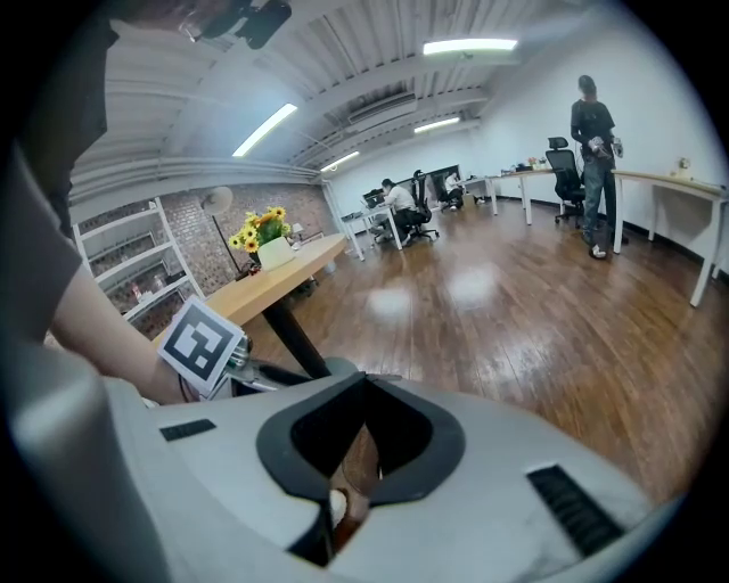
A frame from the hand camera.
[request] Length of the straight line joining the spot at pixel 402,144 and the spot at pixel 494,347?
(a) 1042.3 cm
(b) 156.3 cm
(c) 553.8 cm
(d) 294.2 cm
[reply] c
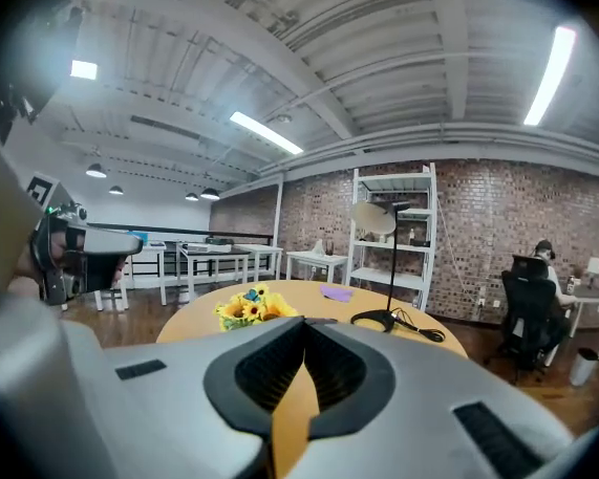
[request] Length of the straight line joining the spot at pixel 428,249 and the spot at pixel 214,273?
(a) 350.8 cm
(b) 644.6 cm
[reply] a
